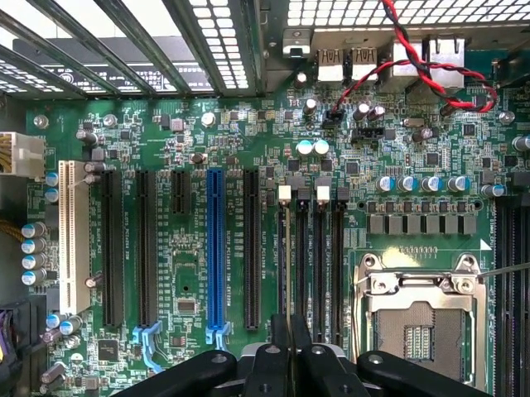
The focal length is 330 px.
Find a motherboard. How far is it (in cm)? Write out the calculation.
Location: (209, 217)
Endpoints: (37, 239), (507, 235)
Span in pixels = sqrt((507 - 37)**2 + (239 - 235)**2) = 470 px
True span ~ 27.3 cm
Distance from the camera = focal length * true span / span in pixels = 330 * 27.3 / 470 = 19.2 cm
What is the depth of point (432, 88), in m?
0.09
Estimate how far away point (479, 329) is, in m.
0.19
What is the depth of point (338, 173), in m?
0.19
